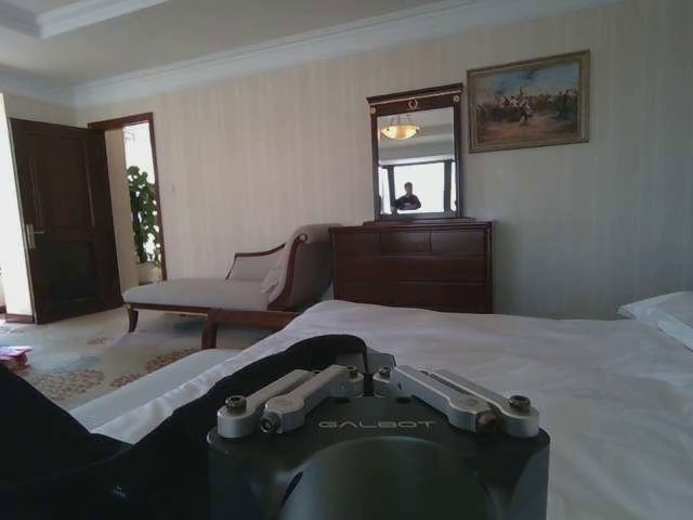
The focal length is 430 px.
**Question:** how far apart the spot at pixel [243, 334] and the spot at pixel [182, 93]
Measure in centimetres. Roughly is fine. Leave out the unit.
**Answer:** 246

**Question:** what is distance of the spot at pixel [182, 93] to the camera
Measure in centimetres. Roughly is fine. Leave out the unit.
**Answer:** 413

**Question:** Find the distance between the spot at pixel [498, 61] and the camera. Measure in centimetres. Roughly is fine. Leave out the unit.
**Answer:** 306

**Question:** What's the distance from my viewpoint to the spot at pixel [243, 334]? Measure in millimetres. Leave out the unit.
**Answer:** 3441

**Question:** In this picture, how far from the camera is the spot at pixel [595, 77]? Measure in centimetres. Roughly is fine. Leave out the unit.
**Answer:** 285

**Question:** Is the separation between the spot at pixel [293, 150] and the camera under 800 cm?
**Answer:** yes

